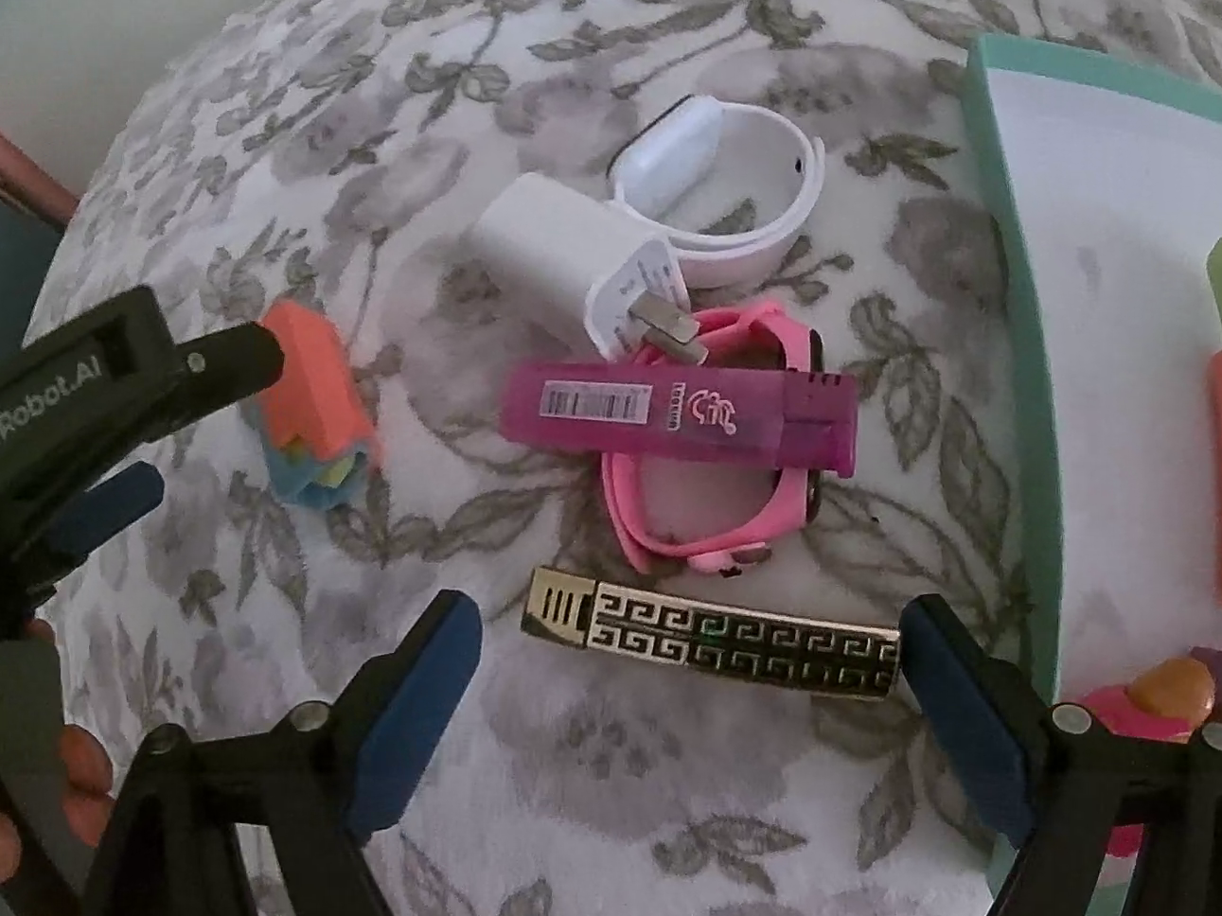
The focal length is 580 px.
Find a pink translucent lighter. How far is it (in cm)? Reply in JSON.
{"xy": [760, 418], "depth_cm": 11.1}
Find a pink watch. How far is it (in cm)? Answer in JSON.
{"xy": [729, 328], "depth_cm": 13.3}
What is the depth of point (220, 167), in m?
0.242
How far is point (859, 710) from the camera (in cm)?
11.9
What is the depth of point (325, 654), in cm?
14.6
